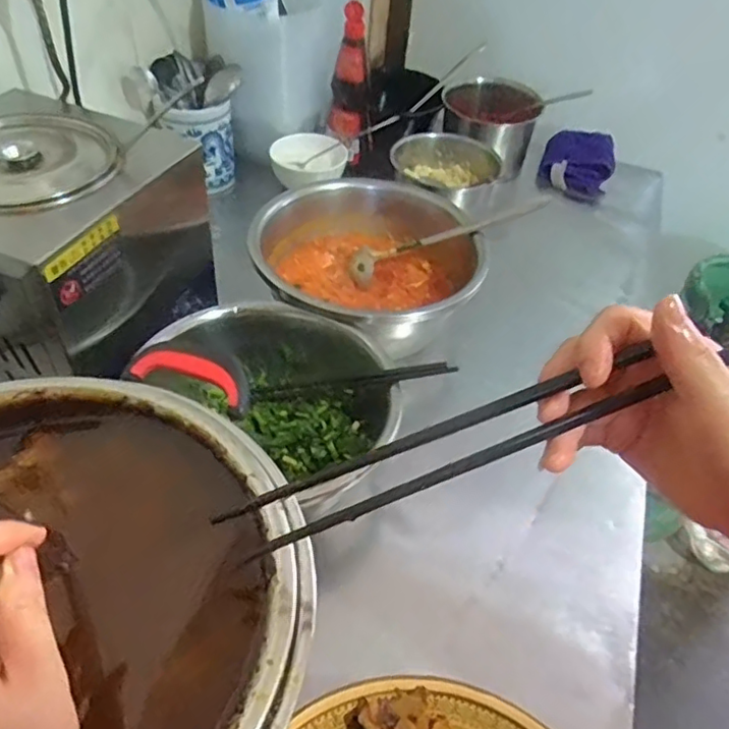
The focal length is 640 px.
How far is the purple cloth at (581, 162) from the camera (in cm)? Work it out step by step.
Edge pixels: (538, 165), (615, 165)
Real size ≈ 12.2 cm
Apparent size = 615 - 538 = 77 px
Depth = focal length × real size / apparent size = 640 × 12.2 / 77 = 101.4 cm
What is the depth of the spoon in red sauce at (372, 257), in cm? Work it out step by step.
Edge pixels: (353, 279), (548, 194)
Real size ≈ 23.9 cm
Apparent size = √((548 - 353)² + (279 - 194)²) = 213 px
Depth = focal length × real size / apparent size = 640 × 23.9 / 213 = 71.8 cm
